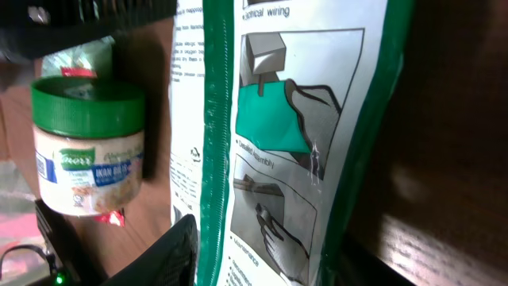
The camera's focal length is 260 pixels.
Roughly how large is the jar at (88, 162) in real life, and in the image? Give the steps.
Actual size ≈ 9.7 cm
Edge pixels: (88, 78), (88, 214)
Size in pixels = 214 - 78 = 136 px
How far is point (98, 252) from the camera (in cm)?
33.5
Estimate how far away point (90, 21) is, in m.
0.122
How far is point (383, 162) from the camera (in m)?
0.095
